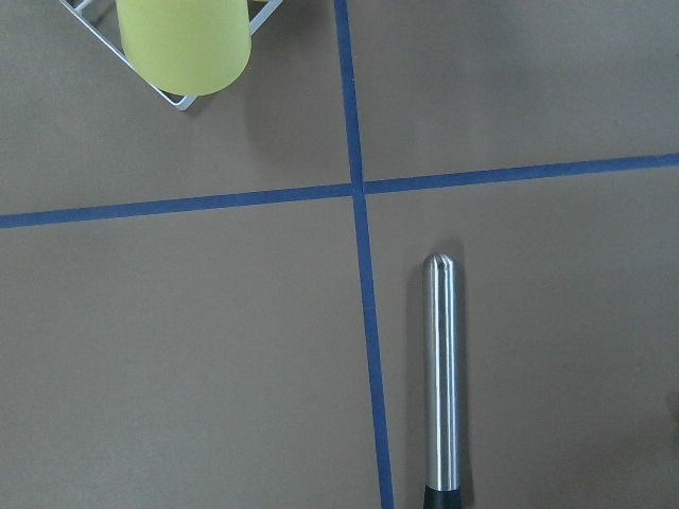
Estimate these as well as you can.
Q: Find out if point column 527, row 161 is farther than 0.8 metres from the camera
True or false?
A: false
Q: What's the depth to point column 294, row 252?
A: roughly 37.8 centimetres
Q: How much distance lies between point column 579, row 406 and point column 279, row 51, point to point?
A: roughly 35.9 centimetres
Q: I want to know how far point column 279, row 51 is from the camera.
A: roughly 37.6 centimetres
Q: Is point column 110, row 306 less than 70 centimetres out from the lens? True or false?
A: true
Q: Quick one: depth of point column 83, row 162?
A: roughly 37.5 centimetres
